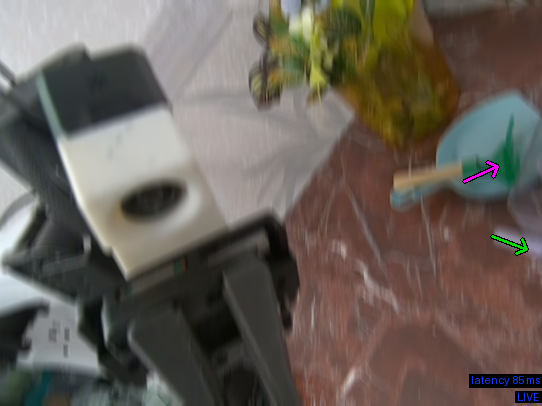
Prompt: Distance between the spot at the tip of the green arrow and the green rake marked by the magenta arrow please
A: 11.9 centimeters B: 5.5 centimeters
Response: A

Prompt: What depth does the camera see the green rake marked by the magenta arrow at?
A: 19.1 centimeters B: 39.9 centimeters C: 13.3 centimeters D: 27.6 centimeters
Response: B

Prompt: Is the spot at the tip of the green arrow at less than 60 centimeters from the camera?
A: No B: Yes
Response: B

